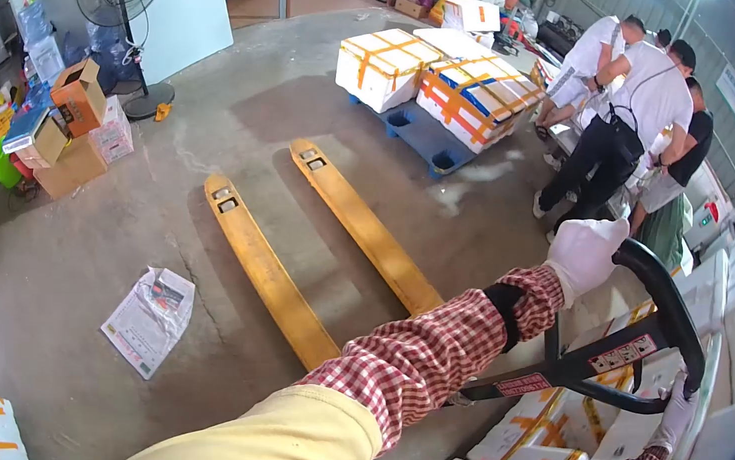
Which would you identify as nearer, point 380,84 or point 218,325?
point 218,325

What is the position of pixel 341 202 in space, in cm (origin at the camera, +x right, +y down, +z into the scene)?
(-13.0, -13.8, 151.5)

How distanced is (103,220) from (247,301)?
0.992 metres

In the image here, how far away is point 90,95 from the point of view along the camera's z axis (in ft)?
3.557

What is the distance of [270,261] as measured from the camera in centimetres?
128.6

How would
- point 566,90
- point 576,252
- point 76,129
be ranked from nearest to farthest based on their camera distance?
point 576,252 < point 76,129 < point 566,90

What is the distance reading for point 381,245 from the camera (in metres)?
1.451

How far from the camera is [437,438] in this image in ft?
3.754

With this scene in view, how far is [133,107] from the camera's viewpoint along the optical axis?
5.418 ft

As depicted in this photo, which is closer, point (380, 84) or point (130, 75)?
point (380, 84)

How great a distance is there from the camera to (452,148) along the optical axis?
6.261 ft

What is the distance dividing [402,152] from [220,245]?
47.95 inches

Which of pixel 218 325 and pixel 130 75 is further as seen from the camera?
pixel 130 75

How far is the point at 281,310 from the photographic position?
119.1cm

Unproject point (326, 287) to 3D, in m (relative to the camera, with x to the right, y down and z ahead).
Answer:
(-0.194, 0.275, 1.443)

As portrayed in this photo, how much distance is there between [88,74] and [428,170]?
2144 millimetres

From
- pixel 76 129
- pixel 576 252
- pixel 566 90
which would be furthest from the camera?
pixel 566 90

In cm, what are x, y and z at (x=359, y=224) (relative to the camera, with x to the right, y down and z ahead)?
(-3.7, -2.6, 147.6)

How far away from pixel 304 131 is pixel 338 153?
0.961 feet

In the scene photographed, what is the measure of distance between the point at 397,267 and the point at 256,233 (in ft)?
2.196

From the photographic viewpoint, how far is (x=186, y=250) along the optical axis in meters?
1.301

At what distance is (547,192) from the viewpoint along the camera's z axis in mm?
1942

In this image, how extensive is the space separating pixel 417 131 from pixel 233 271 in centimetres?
142.0
